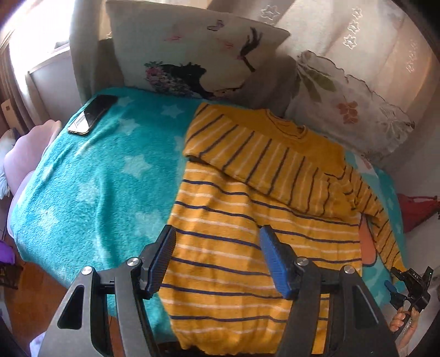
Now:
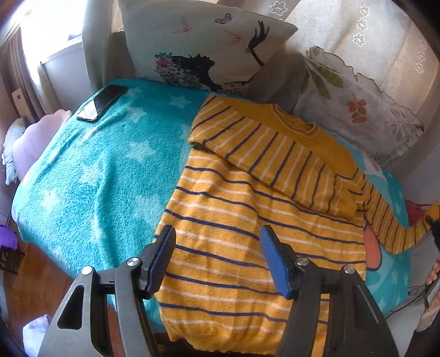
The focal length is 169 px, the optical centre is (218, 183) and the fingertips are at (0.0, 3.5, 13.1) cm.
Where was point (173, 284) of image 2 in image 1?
[182, 297]
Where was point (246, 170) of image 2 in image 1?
[243, 181]
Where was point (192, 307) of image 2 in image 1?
[201, 316]
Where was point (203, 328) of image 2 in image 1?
[213, 335]
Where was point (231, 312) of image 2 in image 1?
[239, 318]
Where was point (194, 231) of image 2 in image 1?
[197, 245]
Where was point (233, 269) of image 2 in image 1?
[237, 278]
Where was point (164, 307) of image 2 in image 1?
[175, 320]
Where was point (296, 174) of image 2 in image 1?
[291, 181]
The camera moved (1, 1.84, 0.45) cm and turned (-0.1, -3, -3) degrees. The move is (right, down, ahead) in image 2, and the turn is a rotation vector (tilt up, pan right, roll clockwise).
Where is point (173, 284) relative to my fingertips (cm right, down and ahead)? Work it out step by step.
In image 1: (182, 297)
Lens distortion: too large to triangulate
Depth by eye ≈ 16.9 cm
Right of the camera ≈ -5.2 cm
Down from the camera ≈ 12.0 cm
From the fingertips = (right, down, depth) − fingertips = (-5.2, 12.0, 16.9) − (0.0, 3.5, 13.1) = (-5.2, 8.5, 3.8) cm
Would closing now pinch that exact spot? no
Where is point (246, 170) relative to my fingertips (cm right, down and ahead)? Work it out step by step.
In image 1: (243, 181)
Lens distortion: small
With the camera's turn undone = (243, 181) rotated by (0.1, 3, 3) degrees = (252, 182)
Parallax in y = 182 − 170 = 12 px
Pixels from centre = 182 − 183 = -1 px
Depth = (focal length × move down − pixels from centre × move ahead) ÷ parallax = (169 × 1.84 − (-1) × 0.45) ÷ 12 = (310.96 − (-0.45)) ÷ 12 = 311.41 ÷ 12 = 26.0 cm
Right of the camera ≈ 4.4 cm
Down from the camera ≈ -2.1 cm
From the fingertips = (right, down, depth) − fingertips = (4.4, -2.1, 26.0) − (0.0, 3.5, 13.1) = (4.4, -5.6, 12.9) cm
Would closing now pinch that exact spot? no
